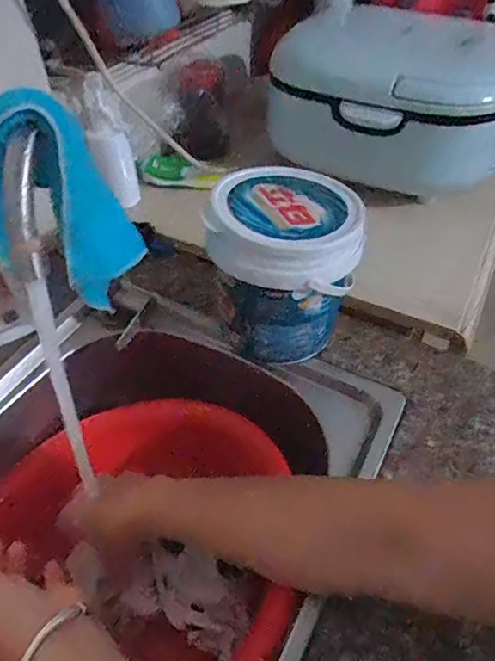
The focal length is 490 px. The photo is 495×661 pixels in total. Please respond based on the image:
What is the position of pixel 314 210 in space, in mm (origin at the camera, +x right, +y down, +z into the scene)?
(61, -108, 441)

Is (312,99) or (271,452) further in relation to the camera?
(312,99)

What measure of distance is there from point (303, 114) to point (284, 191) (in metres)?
0.238

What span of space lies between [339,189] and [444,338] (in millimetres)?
198

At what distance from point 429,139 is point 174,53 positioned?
35.2cm

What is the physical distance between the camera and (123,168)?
64.8cm

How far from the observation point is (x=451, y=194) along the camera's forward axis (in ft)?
2.149

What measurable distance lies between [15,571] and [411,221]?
64.8 cm

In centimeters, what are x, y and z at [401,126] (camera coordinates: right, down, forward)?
(17.9, -23.7, 56.9)

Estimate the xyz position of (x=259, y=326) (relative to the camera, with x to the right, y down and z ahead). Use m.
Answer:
(0.011, -0.004, 0.469)

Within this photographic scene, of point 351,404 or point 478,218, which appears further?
point 478,218

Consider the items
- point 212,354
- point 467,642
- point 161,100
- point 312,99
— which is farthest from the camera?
point 161,100

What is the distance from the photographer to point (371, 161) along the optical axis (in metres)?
0.640

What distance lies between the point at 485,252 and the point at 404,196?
0.162 m

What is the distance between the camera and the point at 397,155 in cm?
60.9

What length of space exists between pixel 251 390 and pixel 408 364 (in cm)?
16.7

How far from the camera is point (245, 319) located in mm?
470

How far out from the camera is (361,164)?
2.150ft

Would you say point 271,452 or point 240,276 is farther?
point 271,452

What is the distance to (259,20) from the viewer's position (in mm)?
807

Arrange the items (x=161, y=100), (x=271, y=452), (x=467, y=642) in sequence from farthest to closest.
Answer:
(x=161, y=100) → (x=271, y=452) → (x=467, y=642)

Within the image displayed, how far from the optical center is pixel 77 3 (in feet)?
1.800

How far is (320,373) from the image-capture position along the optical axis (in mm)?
503
